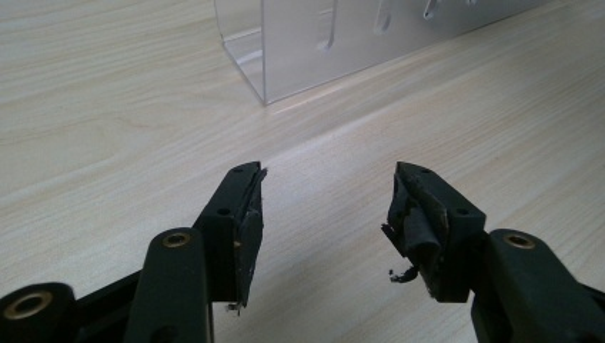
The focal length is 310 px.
Question: What's the range from the camera to the spot at (365, 26) (centimeters)? A rough figure will do.
Answer: Approx. 18 centimeters

Question: In this picture, how far from the camera is the spot at (52, 25) (centimeters)? A rough figure will do.
Answer: Approx. 21 centimeters

Question: How far apart are the spot at (123, 52) and the spot at (564, 255) in real space, point to point (centimeters)? A rough figure will do.
Answer: Approx. 28 centimeters

Question: Tell me how far it is between the spot at (365, 26) and the spot at (52, 25). (in centimeters) A rough figure will do.
Answer: Approx. 21 centimeters

Question: the depth at the spot at (383, 32) (centimeters)? A rough figure will do.
Answer: Approx. 19 centimeters

Question: Tell me the distance from the viewpoint to the spot at (123, 52). (in centimeters) A rough figure will do.
Answer: Approx. 20 centimeters

Question: how about the spot at (564, 255), is it farther than 11 centimeters from the camera
Write 1 for yes and 0 for no.
Answer: 1

Question: What is the depth value of the spot at (497, 212) (centimeters)? A rough figure will do.
Answer: Approx. 16 centimeters

